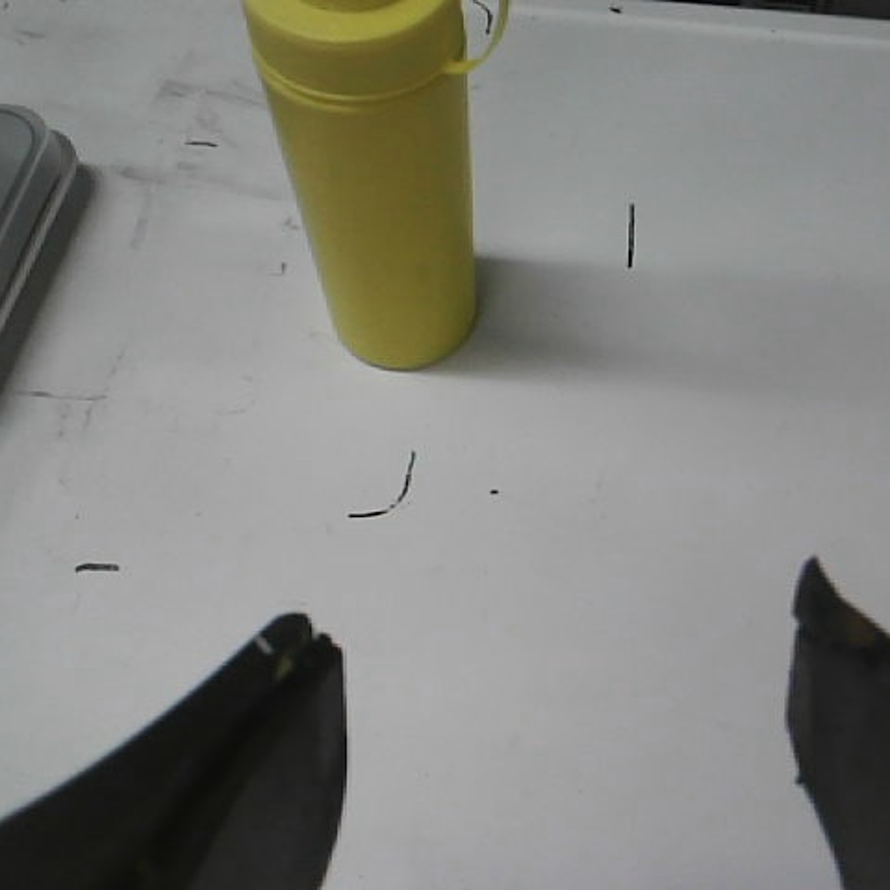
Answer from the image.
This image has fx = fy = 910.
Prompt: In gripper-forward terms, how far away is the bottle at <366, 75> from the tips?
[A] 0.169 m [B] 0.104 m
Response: [A] 0.169 m

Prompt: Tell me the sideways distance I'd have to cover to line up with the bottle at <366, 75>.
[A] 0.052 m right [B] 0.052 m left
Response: [B] 0.052 m left

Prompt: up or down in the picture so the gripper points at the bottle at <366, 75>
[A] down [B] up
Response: [B] up

